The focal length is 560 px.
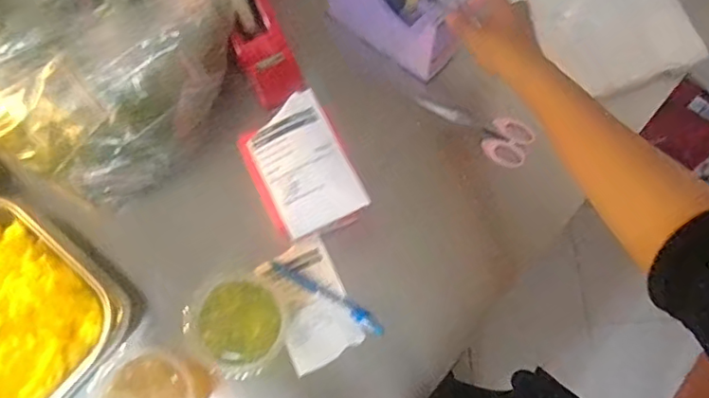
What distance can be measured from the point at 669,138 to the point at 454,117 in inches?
37.84

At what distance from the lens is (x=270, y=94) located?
2.069ft

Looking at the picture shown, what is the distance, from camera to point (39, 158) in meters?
0.560

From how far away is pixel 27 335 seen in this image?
20.10 inches

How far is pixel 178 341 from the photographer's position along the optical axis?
1.652ft

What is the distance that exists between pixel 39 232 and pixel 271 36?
310 mm

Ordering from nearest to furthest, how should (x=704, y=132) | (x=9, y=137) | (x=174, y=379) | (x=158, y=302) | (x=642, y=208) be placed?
(x=642, y=208) < (x=174, y=379) < (x=9, y=137) < (x=158, y=302) < (x=704, y=132)

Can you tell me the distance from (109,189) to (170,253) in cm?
11.6

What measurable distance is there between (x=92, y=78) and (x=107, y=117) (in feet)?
0.137

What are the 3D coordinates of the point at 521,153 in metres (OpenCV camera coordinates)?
(0.187, -0.051, 0.624)

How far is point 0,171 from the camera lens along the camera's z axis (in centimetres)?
58.2

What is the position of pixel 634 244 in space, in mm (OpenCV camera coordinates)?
(212, 34, 421)

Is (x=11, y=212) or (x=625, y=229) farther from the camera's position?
(x=11, y=212)

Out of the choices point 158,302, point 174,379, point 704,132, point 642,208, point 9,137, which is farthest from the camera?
point 704,132

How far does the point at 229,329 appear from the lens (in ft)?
1.611

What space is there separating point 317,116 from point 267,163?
0.064 meters

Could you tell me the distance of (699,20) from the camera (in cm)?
130.3

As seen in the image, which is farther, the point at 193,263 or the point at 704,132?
the point at 704,132

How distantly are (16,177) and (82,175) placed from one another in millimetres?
76

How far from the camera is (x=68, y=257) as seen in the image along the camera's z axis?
533mm

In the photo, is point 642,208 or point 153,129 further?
point 153,129

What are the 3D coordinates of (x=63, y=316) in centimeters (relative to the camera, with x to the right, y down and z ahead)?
(-27.3, 11.0, 52.5)

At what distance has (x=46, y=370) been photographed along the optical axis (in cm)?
50.8
